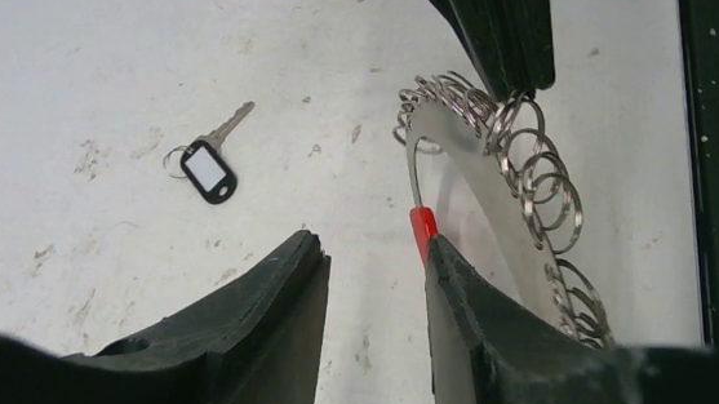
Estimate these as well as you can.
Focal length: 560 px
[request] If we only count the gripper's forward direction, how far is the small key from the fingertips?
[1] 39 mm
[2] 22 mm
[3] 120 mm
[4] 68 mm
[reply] [3] 120 mm
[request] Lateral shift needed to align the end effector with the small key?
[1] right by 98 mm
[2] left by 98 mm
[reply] [2] left by 98 mm
